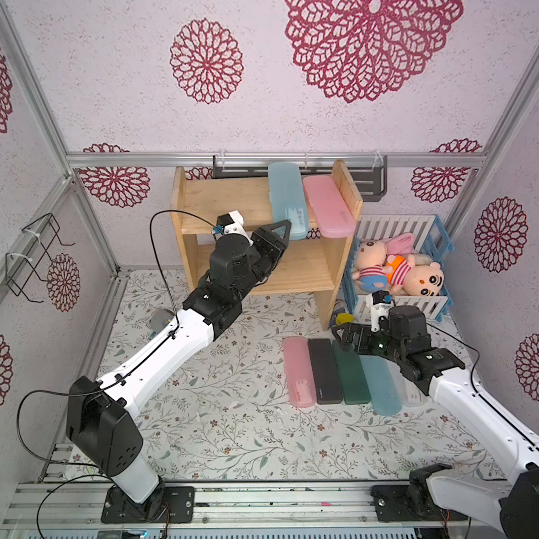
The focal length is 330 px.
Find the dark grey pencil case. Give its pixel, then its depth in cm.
(328, 376), 94.3 cm
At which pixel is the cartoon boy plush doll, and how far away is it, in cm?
(404, 276), 105.5 cm
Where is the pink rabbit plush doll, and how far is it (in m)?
(371, 274), 1.059 m
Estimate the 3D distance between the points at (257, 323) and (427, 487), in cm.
62.0
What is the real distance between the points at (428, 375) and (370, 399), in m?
0.366
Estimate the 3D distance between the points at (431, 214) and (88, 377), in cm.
120.8
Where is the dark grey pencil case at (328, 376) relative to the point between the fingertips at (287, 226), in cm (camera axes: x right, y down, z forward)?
13.6, 37.2, 23.7
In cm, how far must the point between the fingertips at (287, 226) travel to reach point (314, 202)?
10.5
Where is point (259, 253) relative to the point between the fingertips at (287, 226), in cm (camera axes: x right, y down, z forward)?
-5.9, 6.7, -7.7
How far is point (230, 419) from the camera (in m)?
0.884
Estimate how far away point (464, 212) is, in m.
1.070
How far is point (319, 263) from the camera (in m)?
0.958
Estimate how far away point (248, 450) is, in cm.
83.6
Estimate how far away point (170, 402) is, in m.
0.916
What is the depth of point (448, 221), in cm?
112.4
